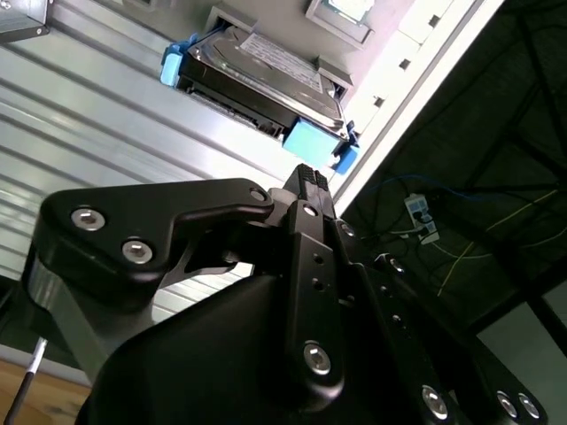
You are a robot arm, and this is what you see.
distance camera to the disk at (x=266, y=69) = 211 millimetres
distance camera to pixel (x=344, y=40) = 294 millimetres
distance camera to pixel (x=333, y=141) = 195 millimetres
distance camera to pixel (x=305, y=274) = 85 millimetres
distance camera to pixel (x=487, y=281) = 1532 millimetres
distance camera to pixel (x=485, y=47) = 1043 millimetres
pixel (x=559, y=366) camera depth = 1327 millimetres
